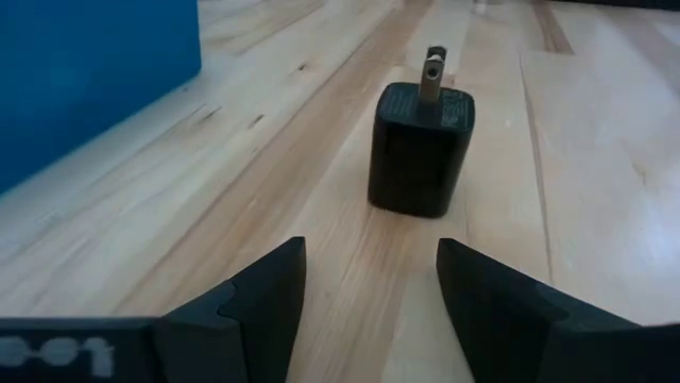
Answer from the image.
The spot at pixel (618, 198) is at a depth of 13 centimetres.
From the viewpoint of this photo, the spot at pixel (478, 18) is 31 centimetres away.
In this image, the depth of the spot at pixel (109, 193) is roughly 13 centimetres.
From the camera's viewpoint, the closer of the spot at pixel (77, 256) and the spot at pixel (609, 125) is the spot at pixel (77, 256).
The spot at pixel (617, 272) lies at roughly 10 centimetres from the camera.
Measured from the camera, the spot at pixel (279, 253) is 9 centimetres away.
